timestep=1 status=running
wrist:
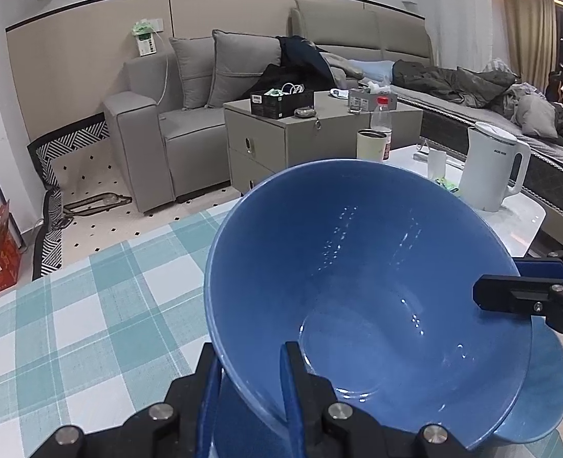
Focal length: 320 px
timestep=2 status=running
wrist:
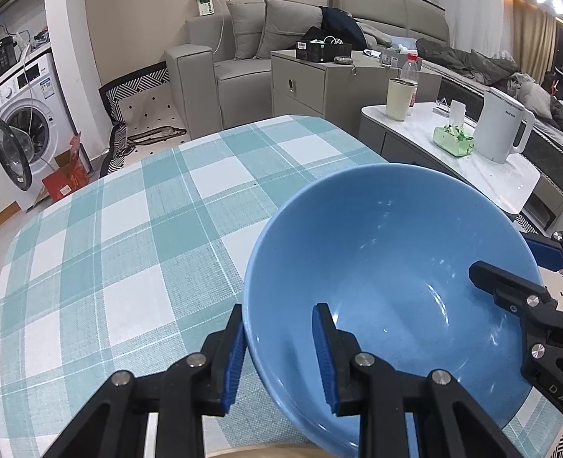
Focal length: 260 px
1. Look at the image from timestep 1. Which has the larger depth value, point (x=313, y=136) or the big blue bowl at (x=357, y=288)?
point (x=313, y=136)
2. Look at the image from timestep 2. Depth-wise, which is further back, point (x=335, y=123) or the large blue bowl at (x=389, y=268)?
point (x=335, y=123)
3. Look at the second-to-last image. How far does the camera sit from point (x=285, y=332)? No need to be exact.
around 171 mm
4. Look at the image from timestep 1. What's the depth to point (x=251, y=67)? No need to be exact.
around 1567 mm
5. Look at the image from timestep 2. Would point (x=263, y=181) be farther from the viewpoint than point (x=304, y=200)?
yes
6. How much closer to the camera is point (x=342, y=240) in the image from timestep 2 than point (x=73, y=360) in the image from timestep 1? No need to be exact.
118 mm
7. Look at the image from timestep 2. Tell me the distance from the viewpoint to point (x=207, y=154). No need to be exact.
around 399 mm
